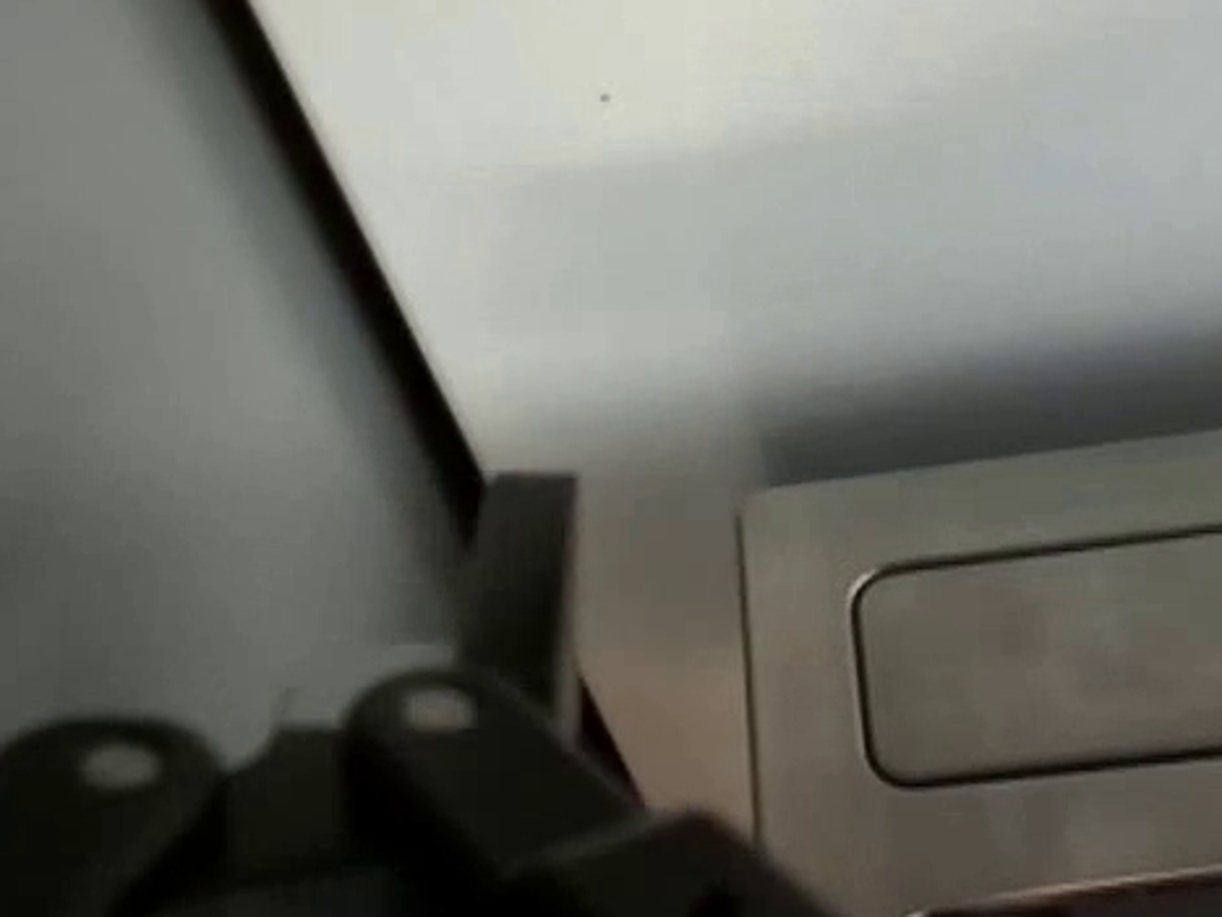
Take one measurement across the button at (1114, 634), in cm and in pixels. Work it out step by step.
Physical size ≈ 3.0 cm
Edges: (1104, 544), (1129, 764)
Apparent size = √((1129 − 1104)² + (764 − 544)²) = 221 px
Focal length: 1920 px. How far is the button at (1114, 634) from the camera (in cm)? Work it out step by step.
Distance = focal length × physical size ÷ apparent size = 1920 × 3.0 ÷ 221 = 26.1 cm
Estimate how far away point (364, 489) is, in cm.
31.3
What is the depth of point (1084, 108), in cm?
25.0
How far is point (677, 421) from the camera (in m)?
0.305
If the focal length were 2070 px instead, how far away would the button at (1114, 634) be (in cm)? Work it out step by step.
Distance = focal length × physical size ÷ apparent size = 2070 × 3.0 ÷ 221 = 28.1 cm
